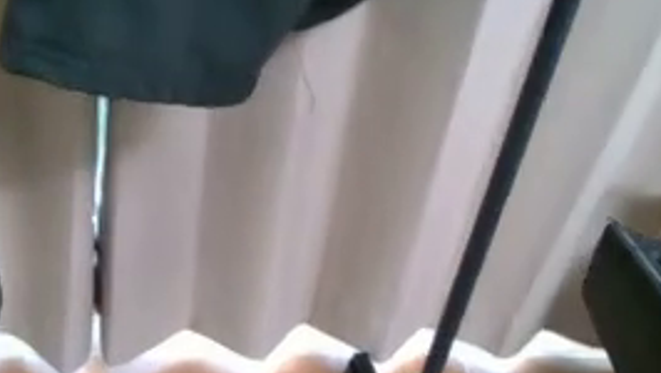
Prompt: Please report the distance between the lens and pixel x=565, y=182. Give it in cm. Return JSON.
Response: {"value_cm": 110.8}

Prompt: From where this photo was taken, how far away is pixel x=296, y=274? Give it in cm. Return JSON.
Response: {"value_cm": 111.8}

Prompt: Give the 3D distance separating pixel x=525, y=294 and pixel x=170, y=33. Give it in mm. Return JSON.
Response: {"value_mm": 840}

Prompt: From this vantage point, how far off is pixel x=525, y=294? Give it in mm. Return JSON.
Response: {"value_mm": 1198}

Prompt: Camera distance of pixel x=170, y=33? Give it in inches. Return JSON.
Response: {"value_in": 19.1}

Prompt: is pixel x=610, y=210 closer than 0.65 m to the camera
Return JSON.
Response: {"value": false}

